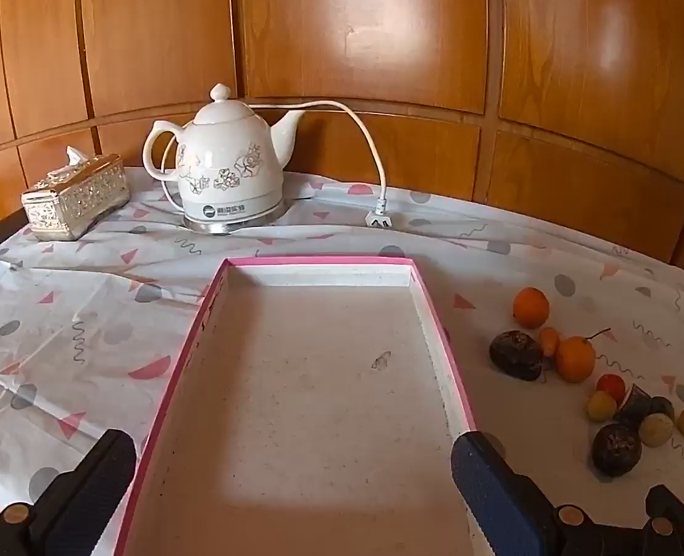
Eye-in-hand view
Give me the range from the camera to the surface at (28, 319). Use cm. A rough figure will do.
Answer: 32
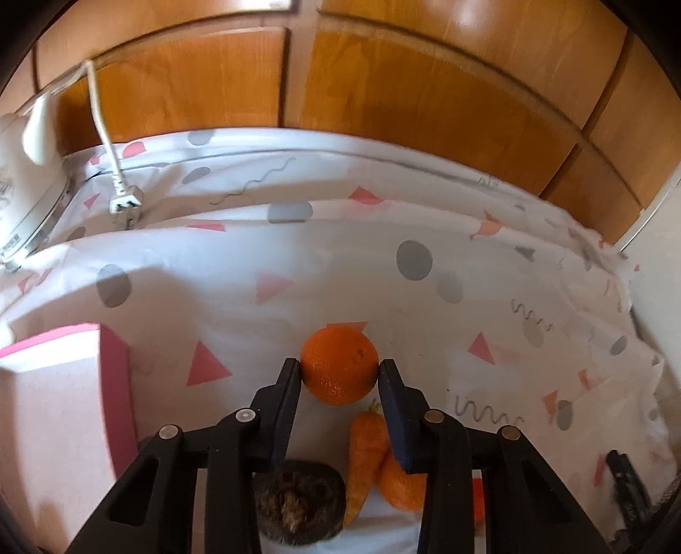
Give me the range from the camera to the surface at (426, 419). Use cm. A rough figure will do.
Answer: 7
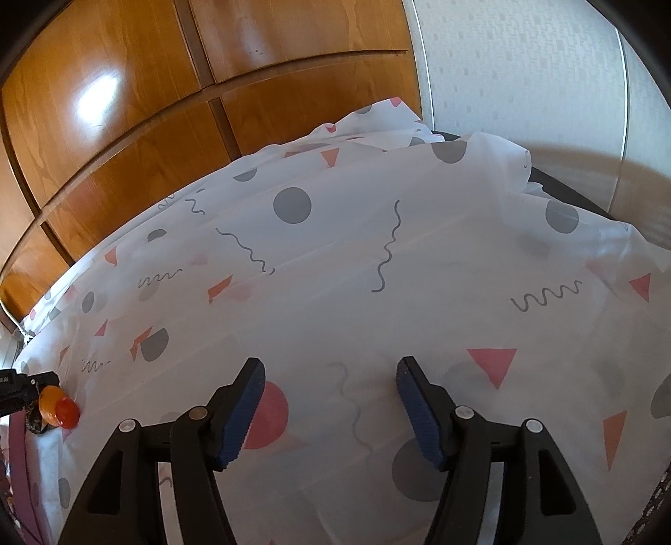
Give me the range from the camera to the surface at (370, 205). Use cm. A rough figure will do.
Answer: 19
